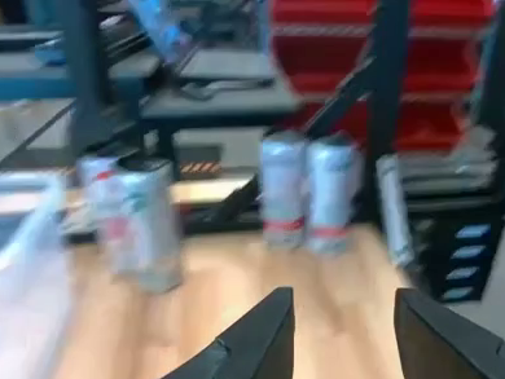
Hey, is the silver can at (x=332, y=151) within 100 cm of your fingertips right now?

Yes.

